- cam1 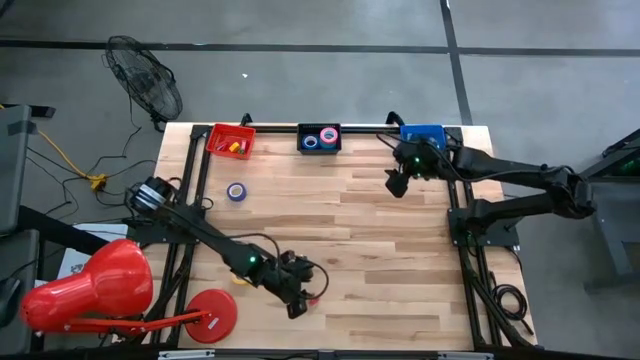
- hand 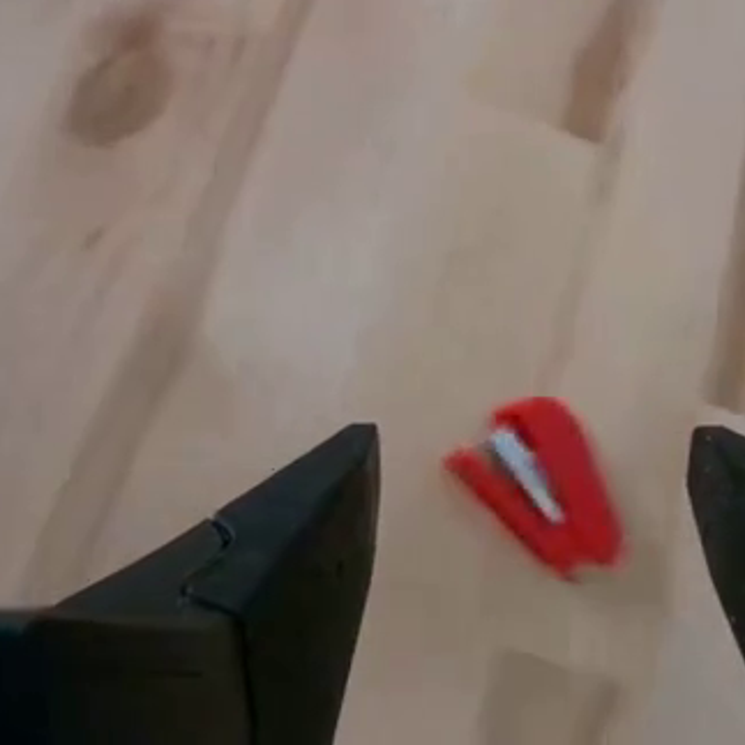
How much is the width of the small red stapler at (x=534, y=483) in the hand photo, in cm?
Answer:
2.4 centimeters.
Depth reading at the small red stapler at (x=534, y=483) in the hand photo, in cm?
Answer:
16.3 centimeters.
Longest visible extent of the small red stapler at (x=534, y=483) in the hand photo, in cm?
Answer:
3.9 centimeters.
